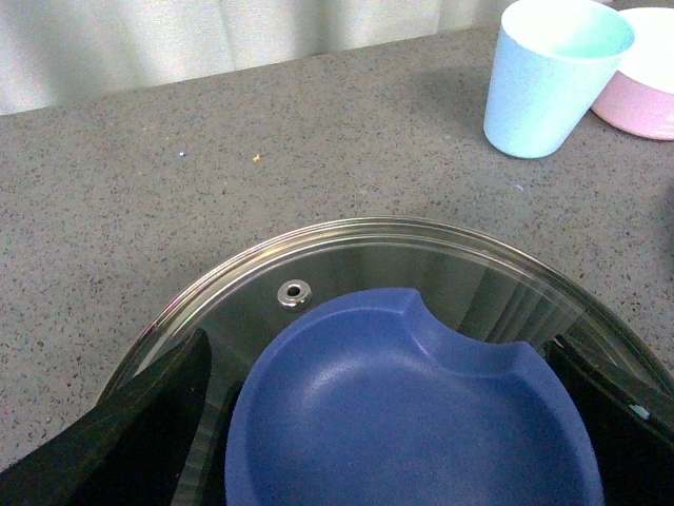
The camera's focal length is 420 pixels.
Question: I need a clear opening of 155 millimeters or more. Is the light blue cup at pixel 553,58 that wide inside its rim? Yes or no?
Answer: no

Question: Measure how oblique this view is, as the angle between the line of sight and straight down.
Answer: 37°

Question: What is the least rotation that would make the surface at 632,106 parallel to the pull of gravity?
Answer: 13°

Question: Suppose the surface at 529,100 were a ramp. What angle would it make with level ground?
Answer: 81°

